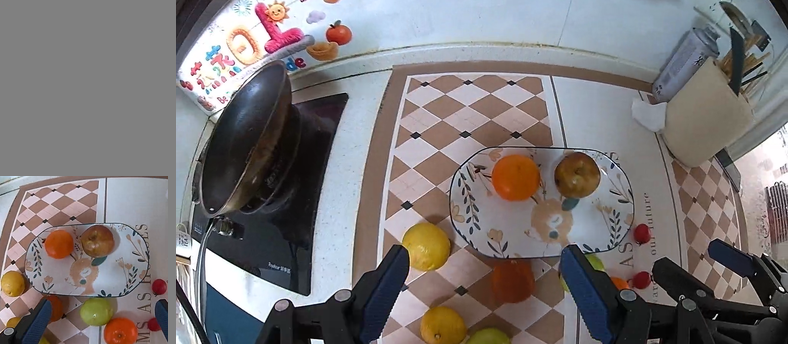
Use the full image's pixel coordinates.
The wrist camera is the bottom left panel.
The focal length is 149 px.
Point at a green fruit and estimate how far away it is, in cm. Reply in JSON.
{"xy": [96, 311], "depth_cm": 24.4}
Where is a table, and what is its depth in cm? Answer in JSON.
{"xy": [164, 206], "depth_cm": 34.5}
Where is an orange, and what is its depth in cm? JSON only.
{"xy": [120, 333], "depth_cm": 23.0}
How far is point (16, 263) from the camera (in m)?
0.350
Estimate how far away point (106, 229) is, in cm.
27.8
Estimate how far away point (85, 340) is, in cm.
27.4
